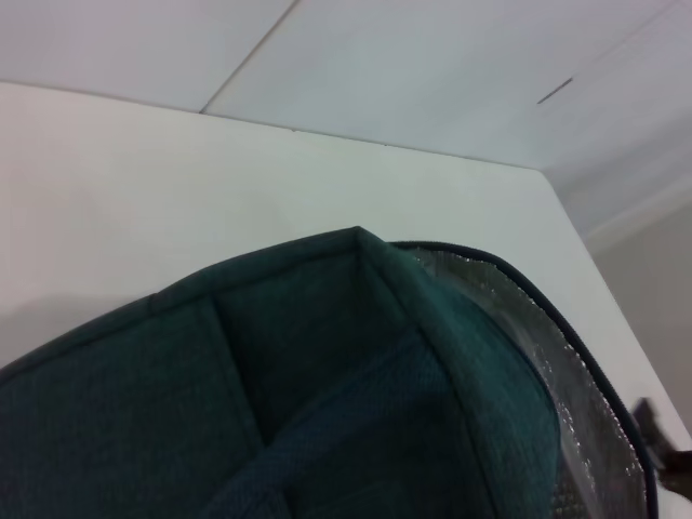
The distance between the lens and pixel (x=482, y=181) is 80.2 centimetres.
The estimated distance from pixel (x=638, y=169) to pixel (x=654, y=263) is 54.9 centimetres.
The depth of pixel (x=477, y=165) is 81.3 centimetres.
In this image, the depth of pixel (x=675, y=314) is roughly 157.8 centimetres.
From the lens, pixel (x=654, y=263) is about 158.1 centimetres away.
